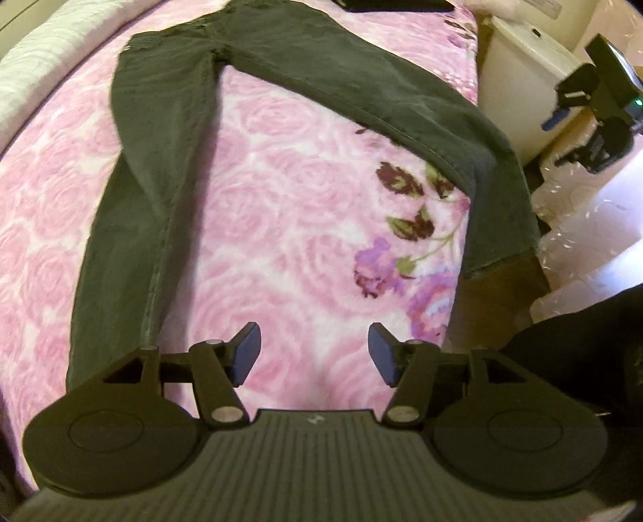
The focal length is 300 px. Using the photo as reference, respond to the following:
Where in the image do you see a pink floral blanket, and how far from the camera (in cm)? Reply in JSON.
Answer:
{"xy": [289, 192], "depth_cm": 30.8}

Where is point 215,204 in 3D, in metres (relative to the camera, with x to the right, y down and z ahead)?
(-0.106, -0.058, 0.297)

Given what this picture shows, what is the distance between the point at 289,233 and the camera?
28.9cm

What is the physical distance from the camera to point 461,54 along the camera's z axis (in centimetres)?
46.5

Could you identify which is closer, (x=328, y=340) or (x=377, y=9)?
(x=328, y=340)

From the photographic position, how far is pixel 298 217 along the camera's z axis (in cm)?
29.6

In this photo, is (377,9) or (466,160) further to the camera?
(377,9)

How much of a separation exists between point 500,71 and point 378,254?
3.033 feet

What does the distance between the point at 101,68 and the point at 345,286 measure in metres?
0.733

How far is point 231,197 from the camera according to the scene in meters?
0.302

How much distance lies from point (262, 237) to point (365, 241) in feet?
0.326

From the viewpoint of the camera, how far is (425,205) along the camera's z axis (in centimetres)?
30.9

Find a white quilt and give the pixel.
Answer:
(43, 64)

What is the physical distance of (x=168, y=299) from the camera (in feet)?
0.818

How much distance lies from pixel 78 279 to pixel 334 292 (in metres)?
0.279

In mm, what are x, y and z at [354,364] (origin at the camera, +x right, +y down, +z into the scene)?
(32, 89, 244)

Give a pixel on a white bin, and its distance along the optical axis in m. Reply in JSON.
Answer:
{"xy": [519, 73], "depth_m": 0.637}

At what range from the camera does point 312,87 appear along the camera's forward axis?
0.362m

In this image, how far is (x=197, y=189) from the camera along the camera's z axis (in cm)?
30.5

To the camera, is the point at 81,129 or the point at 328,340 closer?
the point at 328,340
